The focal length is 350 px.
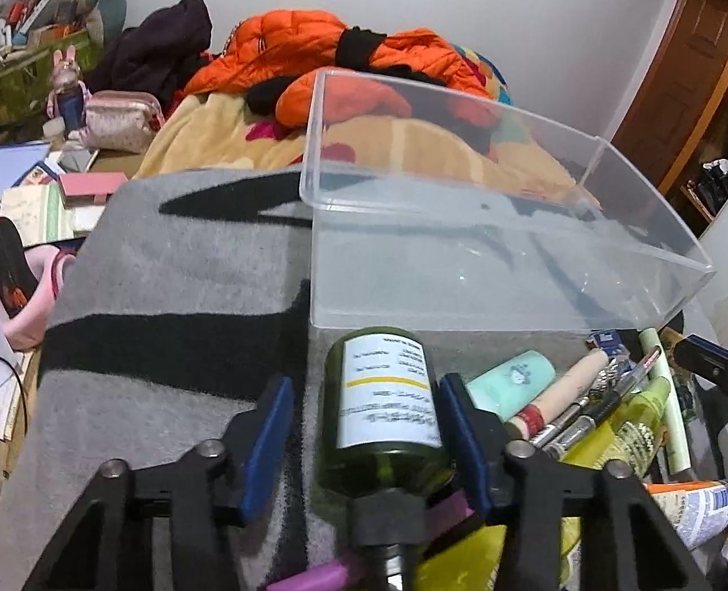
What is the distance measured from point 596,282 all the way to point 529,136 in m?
0.15

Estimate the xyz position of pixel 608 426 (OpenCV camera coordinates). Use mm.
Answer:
(112, 60, 122)

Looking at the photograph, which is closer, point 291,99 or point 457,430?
point 457,430

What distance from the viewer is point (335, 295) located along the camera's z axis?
0.14m

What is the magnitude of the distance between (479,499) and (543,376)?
0.10 metres

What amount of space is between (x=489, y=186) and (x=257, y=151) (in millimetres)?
364

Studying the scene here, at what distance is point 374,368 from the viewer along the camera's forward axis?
106 mm

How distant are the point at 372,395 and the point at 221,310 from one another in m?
0.09

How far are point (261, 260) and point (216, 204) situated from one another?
56mm

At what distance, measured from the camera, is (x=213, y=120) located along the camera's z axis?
1.732ft

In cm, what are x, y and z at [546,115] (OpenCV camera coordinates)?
(117.5, -116.2, 180.1)

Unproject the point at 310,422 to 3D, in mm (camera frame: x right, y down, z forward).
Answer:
(-21, 50, 130)

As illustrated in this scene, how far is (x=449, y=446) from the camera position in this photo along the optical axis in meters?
0.09

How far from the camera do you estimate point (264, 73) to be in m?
0.57

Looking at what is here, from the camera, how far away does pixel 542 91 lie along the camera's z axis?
1.66m

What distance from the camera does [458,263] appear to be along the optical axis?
0.13 metres

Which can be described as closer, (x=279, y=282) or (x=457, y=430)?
(x=457, y=430)

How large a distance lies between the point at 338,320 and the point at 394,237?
0.177ft

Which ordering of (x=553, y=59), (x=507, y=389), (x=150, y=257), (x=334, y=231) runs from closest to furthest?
(x=334, y=231), (x=507, y=389), (x=150, y=257), (x=553, y=59)

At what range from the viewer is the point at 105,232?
0.17m

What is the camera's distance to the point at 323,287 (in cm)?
13.5

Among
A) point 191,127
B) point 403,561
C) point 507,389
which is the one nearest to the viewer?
point 403,561

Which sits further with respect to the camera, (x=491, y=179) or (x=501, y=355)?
(x=491, y=179)
